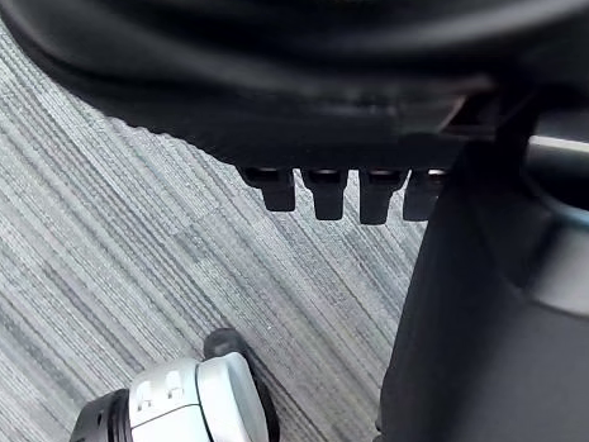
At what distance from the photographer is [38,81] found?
57.3 centimetres

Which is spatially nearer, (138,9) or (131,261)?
(138,9)

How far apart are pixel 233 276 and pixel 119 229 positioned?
0.162 metres

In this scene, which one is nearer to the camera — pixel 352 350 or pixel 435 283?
pixel 435 283

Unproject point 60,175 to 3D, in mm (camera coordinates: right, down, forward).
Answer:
(-302, -57, 554)

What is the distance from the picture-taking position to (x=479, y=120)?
5.0 centimetres

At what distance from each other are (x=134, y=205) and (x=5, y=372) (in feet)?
0.820

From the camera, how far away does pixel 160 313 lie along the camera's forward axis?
0.543m

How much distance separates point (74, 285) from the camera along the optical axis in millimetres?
528

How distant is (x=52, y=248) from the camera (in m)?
0.533

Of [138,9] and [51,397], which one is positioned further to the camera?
[51,397]

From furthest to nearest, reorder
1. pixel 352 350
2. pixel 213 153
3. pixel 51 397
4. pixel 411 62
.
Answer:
pixel 352 350
pixel 51 397
pixel 213 153
pixel 411 62

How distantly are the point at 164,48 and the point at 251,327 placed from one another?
547mm

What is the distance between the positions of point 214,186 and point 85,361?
0.286 metres

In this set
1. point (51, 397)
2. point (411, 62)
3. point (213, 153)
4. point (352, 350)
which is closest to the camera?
point (411, 62)

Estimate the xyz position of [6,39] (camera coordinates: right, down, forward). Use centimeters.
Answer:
(-37.3, -23.5, 57.6)

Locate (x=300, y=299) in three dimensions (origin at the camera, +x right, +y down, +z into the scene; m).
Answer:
(0.010, 0.124, 0.589)

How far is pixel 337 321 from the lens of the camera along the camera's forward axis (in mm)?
593

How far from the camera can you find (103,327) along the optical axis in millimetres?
524

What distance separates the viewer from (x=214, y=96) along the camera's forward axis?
0.054 meters

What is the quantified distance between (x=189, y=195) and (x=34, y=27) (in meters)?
0.546

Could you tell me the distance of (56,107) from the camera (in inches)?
22.48

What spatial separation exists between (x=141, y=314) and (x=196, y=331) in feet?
0.245
